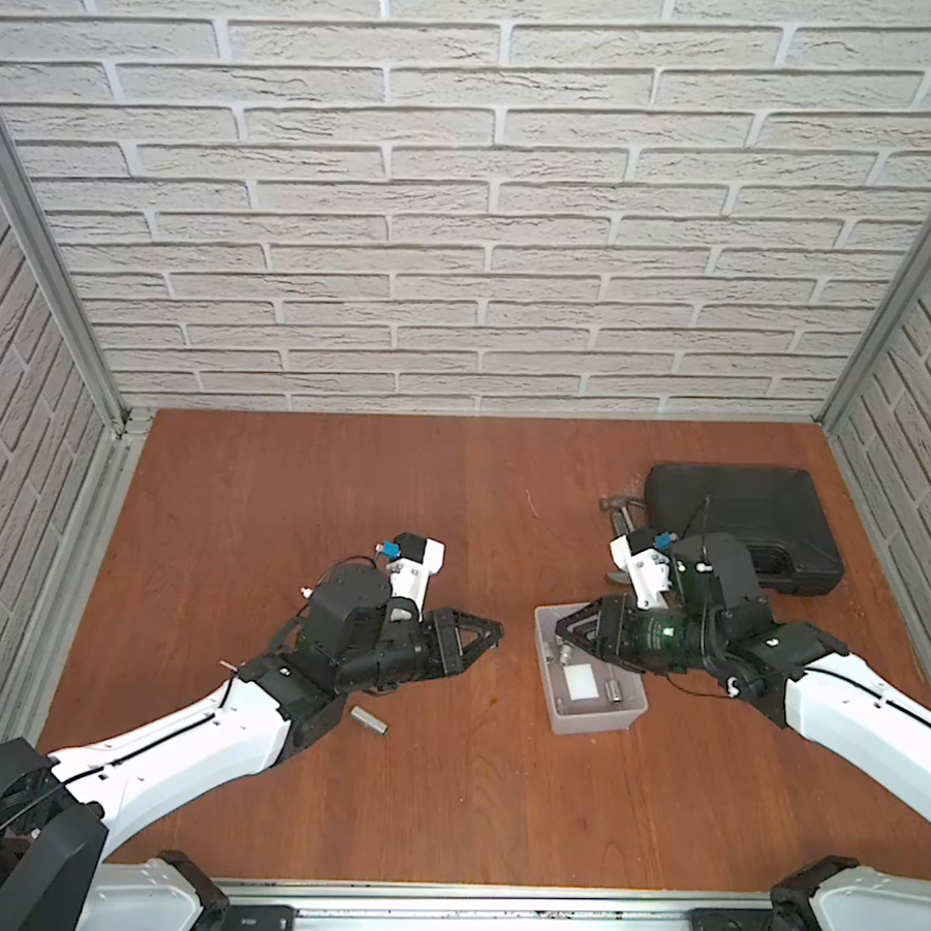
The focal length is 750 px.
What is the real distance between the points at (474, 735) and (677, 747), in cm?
24.1
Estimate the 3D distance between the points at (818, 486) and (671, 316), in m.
0.349
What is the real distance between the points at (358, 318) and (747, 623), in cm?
71.8
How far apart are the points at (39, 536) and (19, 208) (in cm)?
43.6
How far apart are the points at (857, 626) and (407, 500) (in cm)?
64.1
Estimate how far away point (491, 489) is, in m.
1.142
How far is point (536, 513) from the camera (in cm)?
111.0
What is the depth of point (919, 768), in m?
0.492
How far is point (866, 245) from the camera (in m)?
1.025
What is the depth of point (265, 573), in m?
1.044
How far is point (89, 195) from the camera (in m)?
0.973
